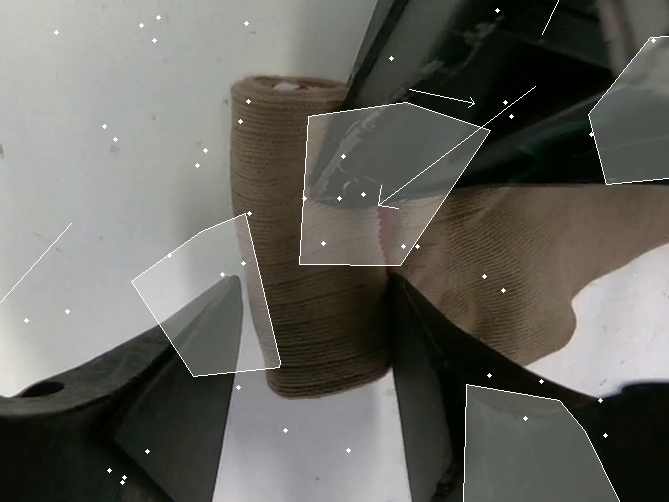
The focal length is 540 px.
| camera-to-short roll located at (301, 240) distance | 5.2 in. |
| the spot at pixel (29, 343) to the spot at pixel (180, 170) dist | 2.8 in. |
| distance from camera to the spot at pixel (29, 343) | 6.2 in. |
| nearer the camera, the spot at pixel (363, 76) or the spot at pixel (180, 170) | The spot at pixel (363, 76). |
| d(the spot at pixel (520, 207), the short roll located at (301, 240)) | 2.5 in. |
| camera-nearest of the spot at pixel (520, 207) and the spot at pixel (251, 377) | The spot at pixel (520, 207). |
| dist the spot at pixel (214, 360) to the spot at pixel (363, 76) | 2.7 in. |
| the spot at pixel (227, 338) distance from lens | 5.2 in. |
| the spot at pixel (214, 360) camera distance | 4.6 in. |
